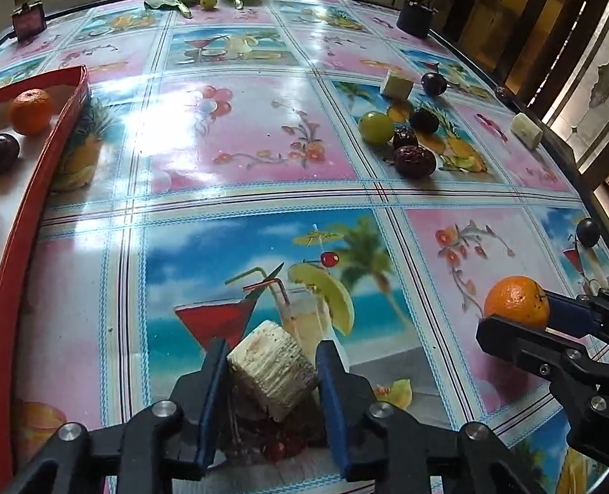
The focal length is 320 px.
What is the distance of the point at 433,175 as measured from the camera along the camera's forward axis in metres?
0.220

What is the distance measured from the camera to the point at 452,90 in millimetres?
332

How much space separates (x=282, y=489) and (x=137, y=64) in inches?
13.31

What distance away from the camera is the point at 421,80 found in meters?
0.297

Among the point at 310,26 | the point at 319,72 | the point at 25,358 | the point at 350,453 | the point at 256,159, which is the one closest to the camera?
the point at 350,453

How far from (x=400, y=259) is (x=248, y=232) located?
82mm

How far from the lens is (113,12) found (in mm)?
343

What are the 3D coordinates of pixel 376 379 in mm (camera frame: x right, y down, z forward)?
(32, 57, 131)

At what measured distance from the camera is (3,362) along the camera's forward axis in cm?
8.2

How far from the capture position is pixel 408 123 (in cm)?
25.5

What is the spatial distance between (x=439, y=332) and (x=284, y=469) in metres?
0.099

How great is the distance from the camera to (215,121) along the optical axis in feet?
0.675

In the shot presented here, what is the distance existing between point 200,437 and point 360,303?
10.1 centimetres

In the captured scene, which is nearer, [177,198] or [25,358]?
[25,358]

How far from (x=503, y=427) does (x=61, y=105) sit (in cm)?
36.4

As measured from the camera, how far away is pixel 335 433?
77mm

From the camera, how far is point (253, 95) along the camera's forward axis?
232mm

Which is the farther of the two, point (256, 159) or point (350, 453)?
point (256, 159)

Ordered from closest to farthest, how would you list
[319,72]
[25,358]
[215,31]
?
[25,358]
[319,72]
[215,31]

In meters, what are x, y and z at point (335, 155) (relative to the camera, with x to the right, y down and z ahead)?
(0.021, -0.060, 0.207)

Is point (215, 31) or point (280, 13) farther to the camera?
point (280, 13)

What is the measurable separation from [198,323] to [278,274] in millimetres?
43

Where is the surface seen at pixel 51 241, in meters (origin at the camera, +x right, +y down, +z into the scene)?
(-0.132, -0.005, 0.133)
